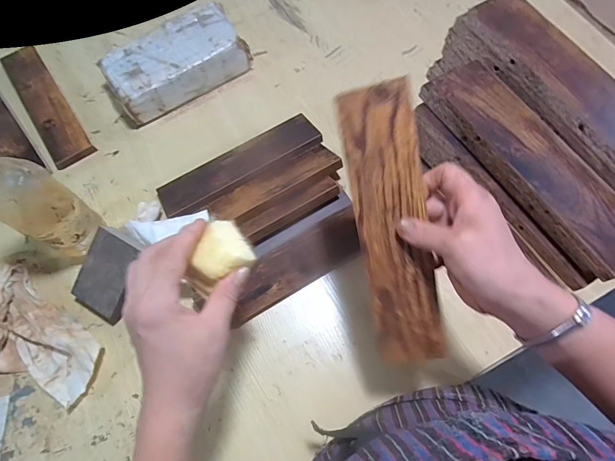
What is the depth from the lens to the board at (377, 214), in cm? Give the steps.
Edges: (370, 85), (419, 360)
Actual size across the view ≈ 24.5 cm
Size in the image = √((419 − 370)² + (360 − 85)²) = 279 px
Focal length ≈ 360 px
Depth = focal length × actual size / size in the image = 360 × 24.5 / 279 = 31.6 cm
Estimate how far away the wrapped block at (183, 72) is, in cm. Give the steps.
Edges: (112, 96), (236, 31)
Actual size across the view ≈ 21.8 cm
Size in the image = √((236 − 112)² + (96 − 31)²) = 140 px
Depth = focal length × actual size / size in the image = 360 × 21.8 / 140 = 56.1 cm
